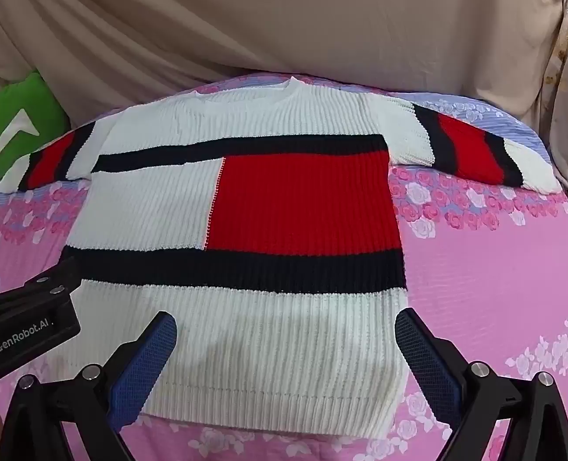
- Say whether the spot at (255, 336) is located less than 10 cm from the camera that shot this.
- No.
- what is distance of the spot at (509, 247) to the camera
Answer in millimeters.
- That's 276 mm.
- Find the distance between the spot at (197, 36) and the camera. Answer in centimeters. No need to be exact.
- Roughly 43 cm.
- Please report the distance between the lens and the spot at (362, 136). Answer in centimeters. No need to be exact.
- Depth: 38 cm.
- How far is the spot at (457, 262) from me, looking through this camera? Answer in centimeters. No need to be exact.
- It's roughly 26 cm from the lens.
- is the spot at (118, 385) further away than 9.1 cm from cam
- No.
